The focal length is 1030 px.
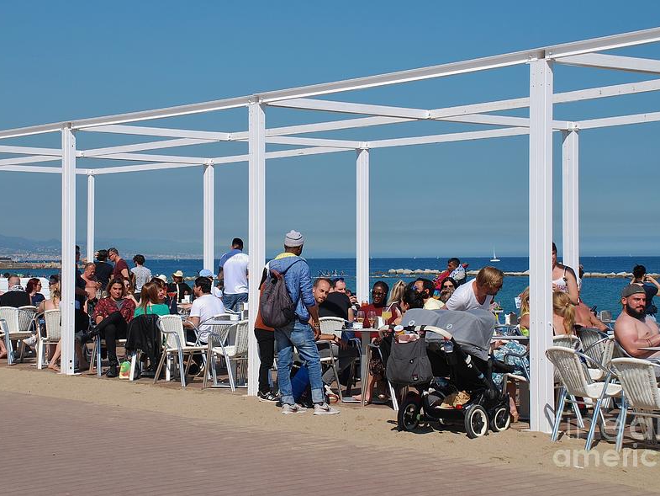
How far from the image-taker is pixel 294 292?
852cm

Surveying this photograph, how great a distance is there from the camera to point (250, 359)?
9.66 meters

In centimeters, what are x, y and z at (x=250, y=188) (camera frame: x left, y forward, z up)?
(76, 980, 57)

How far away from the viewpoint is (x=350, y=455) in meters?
6.79

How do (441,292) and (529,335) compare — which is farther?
(441,292)

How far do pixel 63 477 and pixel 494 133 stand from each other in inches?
309

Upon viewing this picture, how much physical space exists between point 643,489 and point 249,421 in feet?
11.5

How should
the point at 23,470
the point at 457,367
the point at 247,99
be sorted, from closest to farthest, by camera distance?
the point at 23,470, the point at 457,367, the point at 247,99

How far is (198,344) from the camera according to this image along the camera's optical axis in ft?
35.4

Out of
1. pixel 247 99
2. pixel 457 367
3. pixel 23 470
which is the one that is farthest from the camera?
pixel 247 99

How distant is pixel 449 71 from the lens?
8383mm

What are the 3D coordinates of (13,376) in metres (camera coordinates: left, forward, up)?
(3.52, 11.42, -1.43)

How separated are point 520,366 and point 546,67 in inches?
93.7

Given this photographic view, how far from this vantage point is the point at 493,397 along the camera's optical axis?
7567 mm

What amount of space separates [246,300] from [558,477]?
8.47 m

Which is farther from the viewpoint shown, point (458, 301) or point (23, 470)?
point (458, 301)

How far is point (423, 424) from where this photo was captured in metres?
8.02

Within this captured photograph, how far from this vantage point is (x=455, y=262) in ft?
46.9

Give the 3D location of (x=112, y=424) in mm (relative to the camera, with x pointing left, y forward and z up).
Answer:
(1721, 8124, -1389)

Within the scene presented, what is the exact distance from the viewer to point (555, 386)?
27.1 ft

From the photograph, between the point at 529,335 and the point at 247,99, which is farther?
the point at 247,99

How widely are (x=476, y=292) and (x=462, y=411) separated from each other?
0.91m

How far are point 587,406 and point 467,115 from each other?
4000mm
